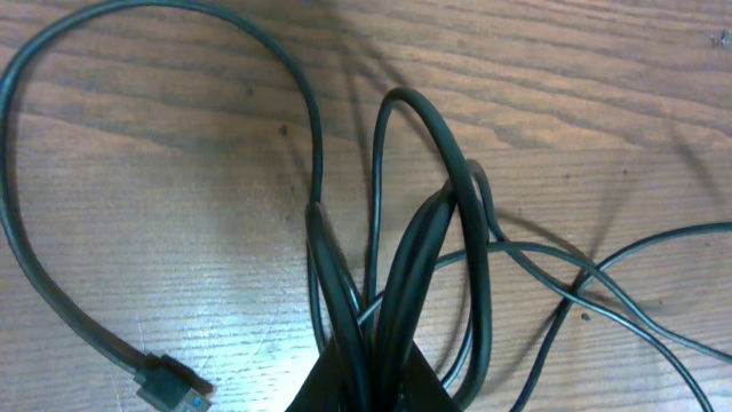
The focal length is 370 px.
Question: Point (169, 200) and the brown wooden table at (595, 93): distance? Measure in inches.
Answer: 9.9 inches

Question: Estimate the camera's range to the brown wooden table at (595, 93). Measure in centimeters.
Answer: 22.9 centimeters

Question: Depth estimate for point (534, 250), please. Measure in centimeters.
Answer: 21.5 centimeters

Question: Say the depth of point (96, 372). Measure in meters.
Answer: 0.168 meters

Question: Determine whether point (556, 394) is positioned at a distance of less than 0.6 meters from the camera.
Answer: Yes

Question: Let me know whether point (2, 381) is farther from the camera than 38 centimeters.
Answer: No

